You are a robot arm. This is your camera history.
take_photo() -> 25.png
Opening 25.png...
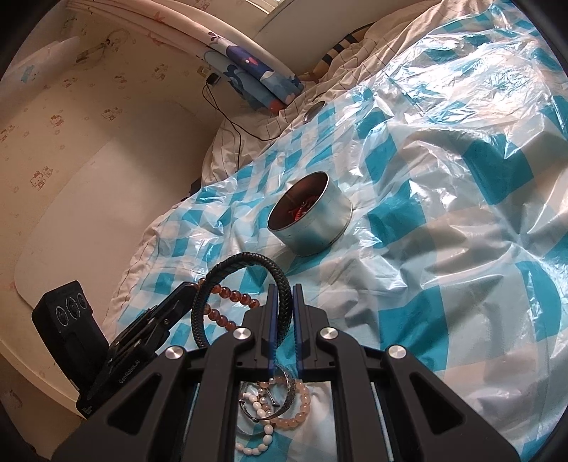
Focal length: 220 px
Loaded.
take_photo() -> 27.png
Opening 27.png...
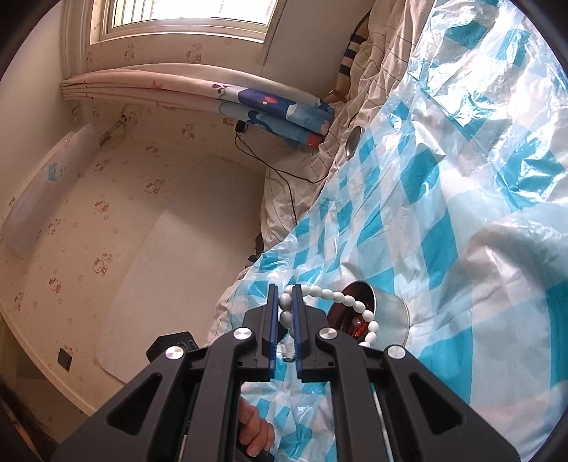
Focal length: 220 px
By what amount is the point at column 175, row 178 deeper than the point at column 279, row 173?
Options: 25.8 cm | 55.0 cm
25.8 cm
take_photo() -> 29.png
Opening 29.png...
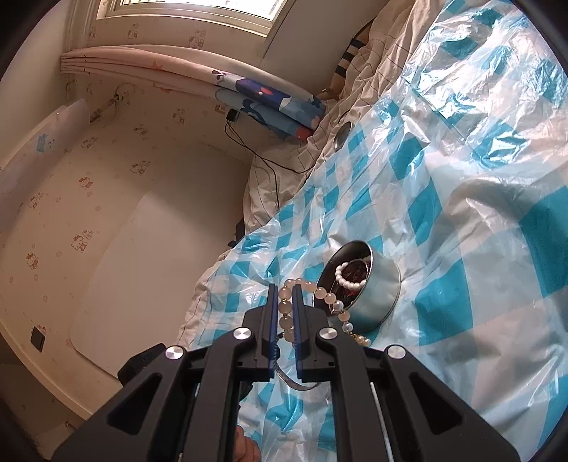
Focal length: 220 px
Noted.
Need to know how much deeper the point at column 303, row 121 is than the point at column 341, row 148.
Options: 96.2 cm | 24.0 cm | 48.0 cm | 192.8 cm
24.0 cm
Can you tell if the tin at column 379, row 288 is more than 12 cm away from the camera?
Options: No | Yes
Yes
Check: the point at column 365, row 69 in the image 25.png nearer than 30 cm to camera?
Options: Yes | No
No
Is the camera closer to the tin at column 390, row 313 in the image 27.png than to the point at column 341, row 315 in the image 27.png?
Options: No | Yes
Yes
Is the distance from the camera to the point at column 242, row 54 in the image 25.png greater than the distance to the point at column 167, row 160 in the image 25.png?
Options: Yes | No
No
